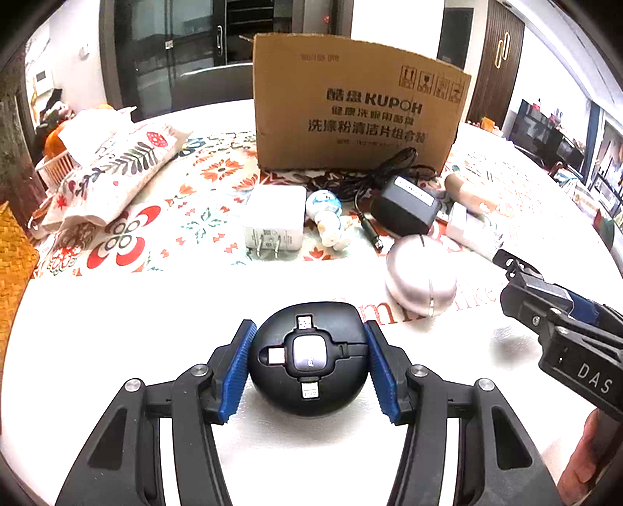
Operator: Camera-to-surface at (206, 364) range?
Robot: 0.077 m
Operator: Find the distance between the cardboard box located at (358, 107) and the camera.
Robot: 0.189 m
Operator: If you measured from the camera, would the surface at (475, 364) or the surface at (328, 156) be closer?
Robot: the surface at (475, 364)
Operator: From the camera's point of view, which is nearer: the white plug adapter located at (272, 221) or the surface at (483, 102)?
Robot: the white plug adapter located at (272, 221)
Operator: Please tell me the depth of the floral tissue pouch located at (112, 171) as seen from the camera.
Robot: 0.172 m
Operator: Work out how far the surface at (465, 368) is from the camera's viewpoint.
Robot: 0.120 m
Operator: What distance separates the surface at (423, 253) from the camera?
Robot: 0.140 m
